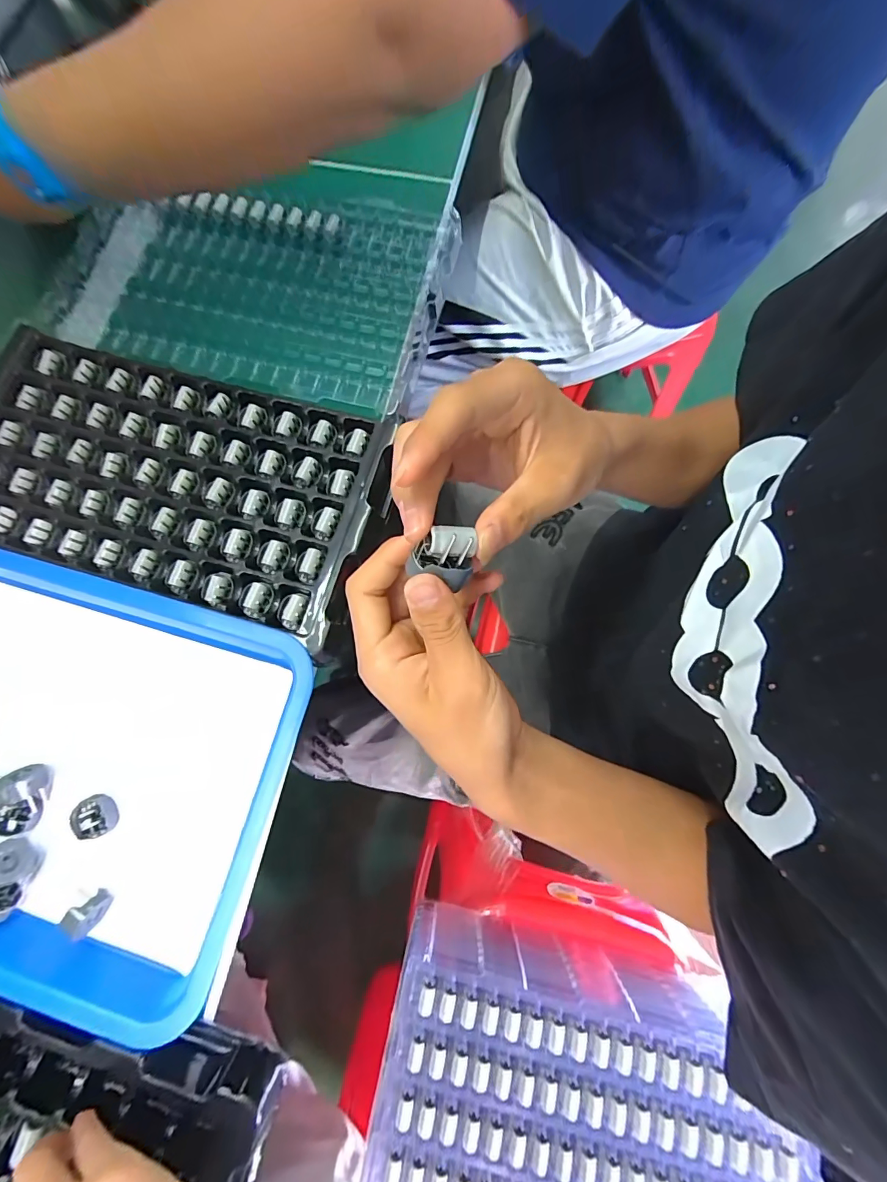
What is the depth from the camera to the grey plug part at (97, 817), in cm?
31.9
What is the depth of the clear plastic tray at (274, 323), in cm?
42.5
